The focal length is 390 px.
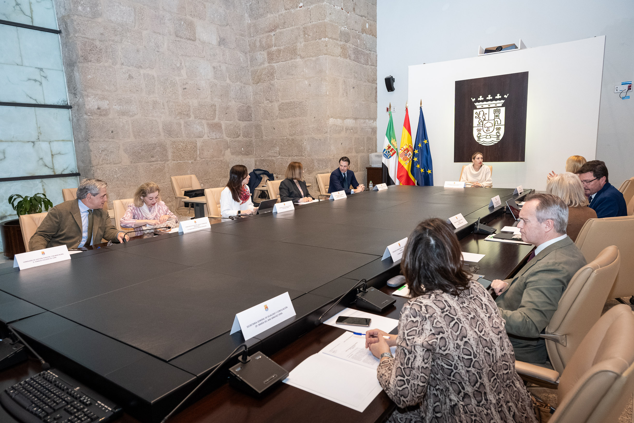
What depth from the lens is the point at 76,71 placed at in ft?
16.6

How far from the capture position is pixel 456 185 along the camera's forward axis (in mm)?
5215

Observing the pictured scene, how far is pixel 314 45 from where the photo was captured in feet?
21.4

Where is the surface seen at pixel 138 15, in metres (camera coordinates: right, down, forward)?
(-2.54, -2.79, 5.55)

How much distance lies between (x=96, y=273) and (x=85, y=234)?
1.14 metres

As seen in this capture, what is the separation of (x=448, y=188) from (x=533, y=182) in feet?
5.89

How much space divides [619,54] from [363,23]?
397 cm

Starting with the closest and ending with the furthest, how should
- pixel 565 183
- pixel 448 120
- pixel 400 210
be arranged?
pixel 565 183, pixel 400 210, pixel 448 120

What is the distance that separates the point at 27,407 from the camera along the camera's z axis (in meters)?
1.00

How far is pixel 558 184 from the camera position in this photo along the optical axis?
2484 millimetres

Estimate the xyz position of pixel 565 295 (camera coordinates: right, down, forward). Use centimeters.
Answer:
(94, 32, 147)

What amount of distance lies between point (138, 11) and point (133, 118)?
59.5 inches

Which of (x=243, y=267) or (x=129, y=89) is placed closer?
(x=243, y=267)

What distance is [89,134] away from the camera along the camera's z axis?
16.9 feet

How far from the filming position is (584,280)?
56.0 inches

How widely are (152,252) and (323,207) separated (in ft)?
6.23

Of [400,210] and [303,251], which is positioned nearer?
[303,251]

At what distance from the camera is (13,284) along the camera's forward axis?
5.98 feet

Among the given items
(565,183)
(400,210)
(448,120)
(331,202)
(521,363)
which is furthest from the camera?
(448,120)

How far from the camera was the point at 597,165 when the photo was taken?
3080 mm

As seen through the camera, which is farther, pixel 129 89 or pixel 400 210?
pixel 129 89

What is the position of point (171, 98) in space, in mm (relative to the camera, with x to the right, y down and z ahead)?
(-2288, -1783, 6133)

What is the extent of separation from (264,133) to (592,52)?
5204 mm
